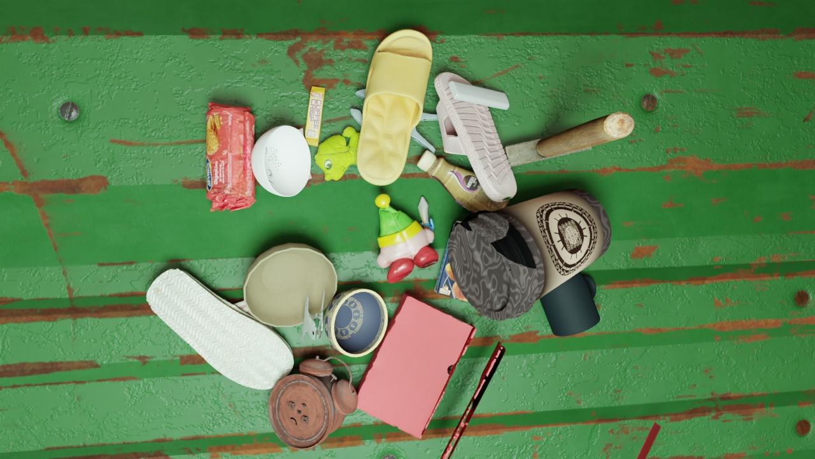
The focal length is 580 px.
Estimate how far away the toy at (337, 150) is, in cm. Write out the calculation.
Edge pixels: (351, 126), (326, 180)
Physical size parallel to the image plane ≈ 10.1 cm
Size in pixels = √((351 - 326)² + (180 - 126)²) = 60 px
Depth = focal length · physical size / size in pixels = 580 · 10.1 / 60 = 97.6 cm
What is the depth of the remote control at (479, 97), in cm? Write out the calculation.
Edge pixels: (450, 89), (509, 102)
Physical size parallel to the image plane ≈ 10.2 cm
Size in pixels = √((509 - 450)² + (102 - 89)²) = 60 px
Depth = focal length · physical size / size in pixels = 580 · 10.2 / 60 = 98.6 cm
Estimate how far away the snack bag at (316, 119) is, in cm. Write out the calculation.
Edge pixels: (317, 86), (310, 145)
Physical size parallel to the image plane ≈ 10.0 cm
Size in pixels = √((317 - 310)² + (145 - 86)²) = 59 px
Depth = focal length · physical size / size in pixels = 580 · 10.0 / 59 = 98.3 cm
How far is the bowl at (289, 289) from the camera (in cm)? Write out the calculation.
Edge pixels: (243, 286), (337, 286)
Physical size parallel to the image plane ≈ 15.5 cm
Size in pixels = 337 - 243 = 94 px
Depth = focal length · physical size / size in pixels = 580 · 15.5 / 94 = 95.6 cm
